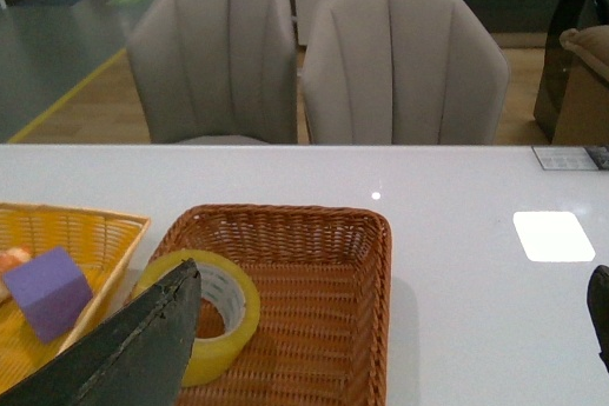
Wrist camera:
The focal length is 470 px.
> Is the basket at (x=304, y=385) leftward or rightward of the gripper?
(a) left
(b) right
(a) left
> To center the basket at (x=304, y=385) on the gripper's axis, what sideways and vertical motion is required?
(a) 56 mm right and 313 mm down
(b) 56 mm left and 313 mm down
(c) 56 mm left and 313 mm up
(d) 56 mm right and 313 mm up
(b) 56 mm left and 313 mm down
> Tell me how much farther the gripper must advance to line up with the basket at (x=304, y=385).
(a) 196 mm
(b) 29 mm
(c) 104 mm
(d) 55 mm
(a) 196 mm
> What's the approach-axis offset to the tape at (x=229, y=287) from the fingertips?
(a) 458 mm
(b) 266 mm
(b) 266 mm
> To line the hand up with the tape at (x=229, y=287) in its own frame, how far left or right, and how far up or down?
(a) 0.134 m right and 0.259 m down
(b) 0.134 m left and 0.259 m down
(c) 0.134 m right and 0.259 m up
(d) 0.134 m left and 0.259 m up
(b) 0.134 m left and 0.259 m down
